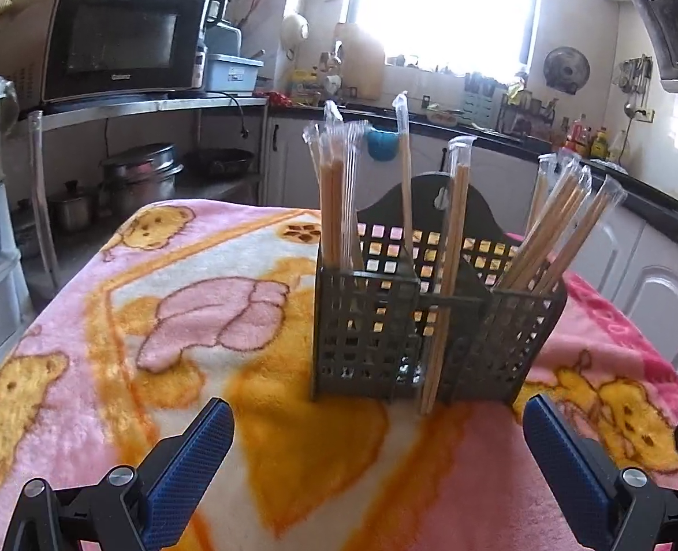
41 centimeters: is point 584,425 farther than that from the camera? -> No.
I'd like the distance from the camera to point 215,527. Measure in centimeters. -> 15.7 centimeters.
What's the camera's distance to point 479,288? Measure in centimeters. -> 23.0 centimeters.
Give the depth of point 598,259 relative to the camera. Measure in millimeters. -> 849 millimeters.
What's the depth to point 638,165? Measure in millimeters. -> 1246 millimeters.
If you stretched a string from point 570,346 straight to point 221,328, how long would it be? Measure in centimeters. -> 36.4 centimeters.
